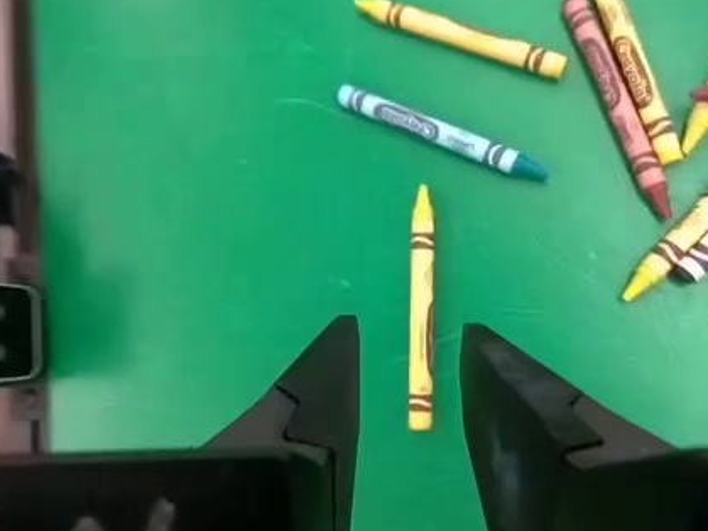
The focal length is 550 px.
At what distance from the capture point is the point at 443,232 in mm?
223

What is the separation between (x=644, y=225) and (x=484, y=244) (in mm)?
59

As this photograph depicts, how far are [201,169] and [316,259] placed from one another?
2.91 inches

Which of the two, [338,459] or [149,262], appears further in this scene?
[149,262]

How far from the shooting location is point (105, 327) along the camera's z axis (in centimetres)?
25.7

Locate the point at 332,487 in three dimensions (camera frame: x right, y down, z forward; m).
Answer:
(-0.003, 0.027, 0.068)

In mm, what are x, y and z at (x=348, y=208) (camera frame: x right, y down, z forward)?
(-2, -24, 230)

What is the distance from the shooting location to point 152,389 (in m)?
0.244

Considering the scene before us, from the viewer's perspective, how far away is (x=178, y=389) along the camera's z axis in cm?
24.1

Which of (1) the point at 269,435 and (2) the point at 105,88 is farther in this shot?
(2) the point at 105,88

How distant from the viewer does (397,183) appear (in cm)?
22.7

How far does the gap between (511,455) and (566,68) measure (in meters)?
0.182

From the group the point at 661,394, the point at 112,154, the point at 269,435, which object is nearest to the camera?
the point at 269,435

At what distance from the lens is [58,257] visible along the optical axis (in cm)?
26.8

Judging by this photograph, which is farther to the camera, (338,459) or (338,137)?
(338,137)

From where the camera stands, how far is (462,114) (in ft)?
0.732

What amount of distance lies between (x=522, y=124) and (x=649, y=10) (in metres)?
0.063

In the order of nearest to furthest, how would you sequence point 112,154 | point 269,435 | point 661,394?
point 269,435 < point 661,394 < point 112,154

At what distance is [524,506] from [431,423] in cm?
13.8

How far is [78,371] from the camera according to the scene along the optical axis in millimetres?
256

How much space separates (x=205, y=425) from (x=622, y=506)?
21.0cm

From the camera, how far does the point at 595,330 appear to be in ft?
0.667

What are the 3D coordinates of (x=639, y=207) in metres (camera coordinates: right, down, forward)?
(0.106, -0.022, 0.202)
